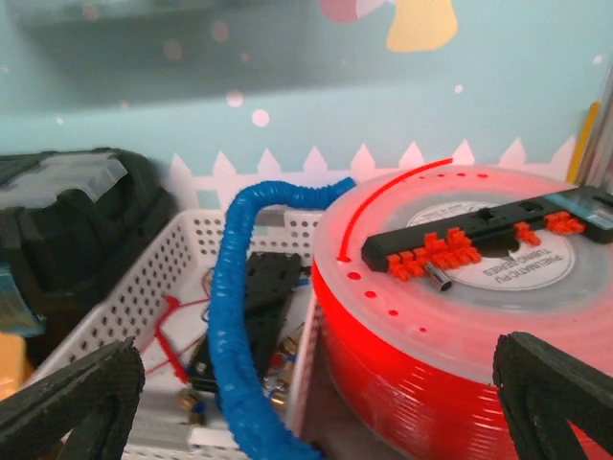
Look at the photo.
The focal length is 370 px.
[request] Say the depth of pixel (577, 197).
A. 24.0 inches
B. 13.7 inches
[reply] B
[request] Say the depth of pixel (390, 282).
A. 7.5 inches
B. 11.4 inches
[reply] B
[request] Say the depth of pixel (156, 267).
A. 17.1 inches
B. 35.5 inches
C. 24.7 inches
[reply] A
